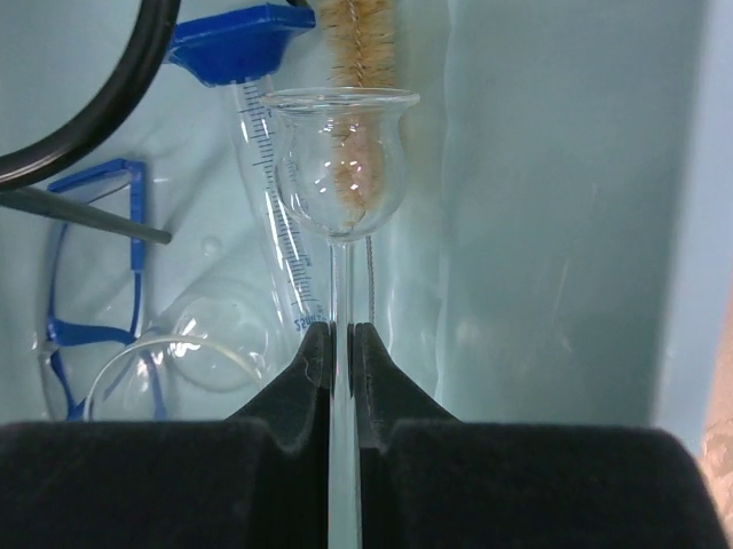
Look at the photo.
1. Pixel column 291, row 381 or pixel column 115, row 254: which one is nearer the camera?
Pixel column 291, row 381.
2. how far apart pixel column 291, row 381 and pixel column 115, row 254
About 14.4 cm.
3. From the camera, how far is pixel column 85, row 212?
About 12.4 cm.
